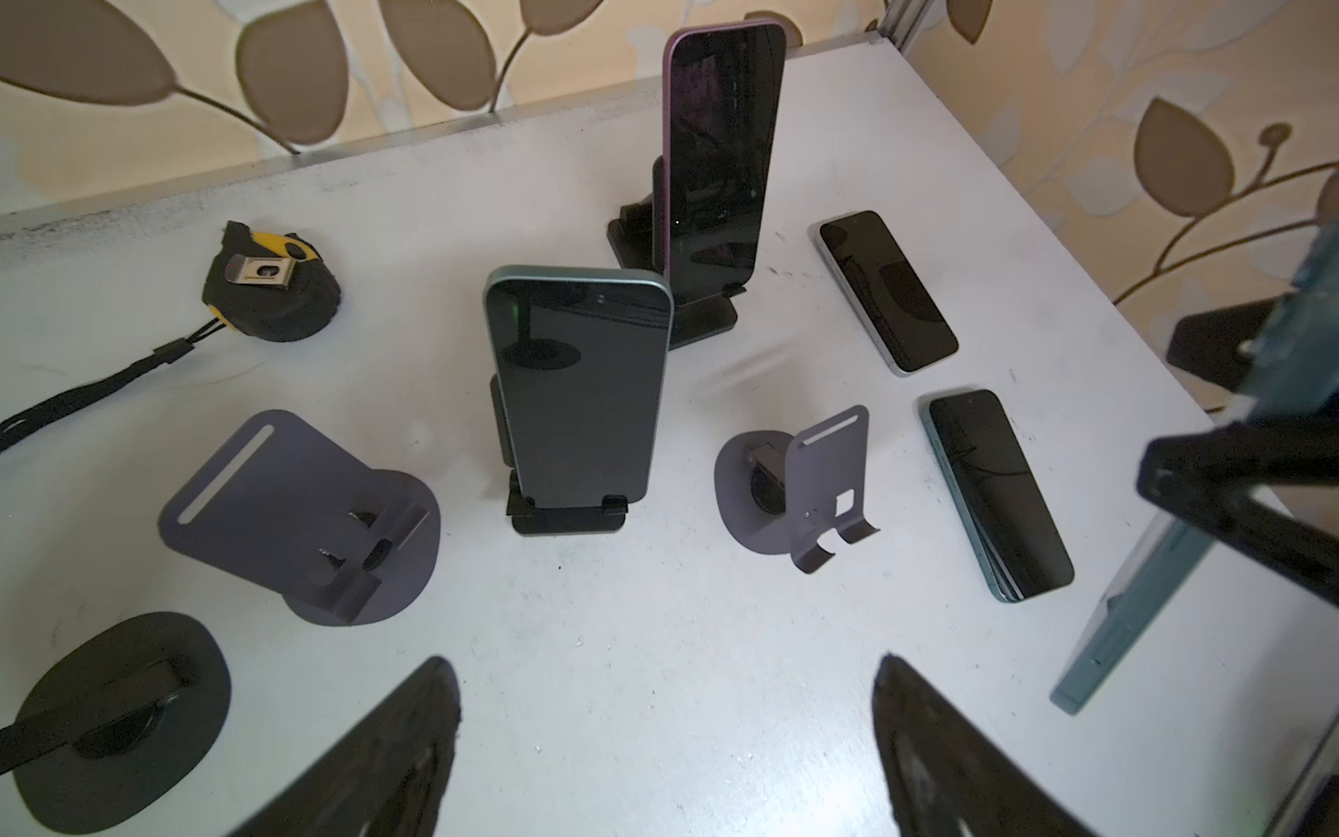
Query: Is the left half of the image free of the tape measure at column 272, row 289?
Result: No.
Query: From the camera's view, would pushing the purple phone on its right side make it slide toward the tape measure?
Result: Yes.
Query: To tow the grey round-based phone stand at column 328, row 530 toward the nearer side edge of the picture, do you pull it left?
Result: Yes.
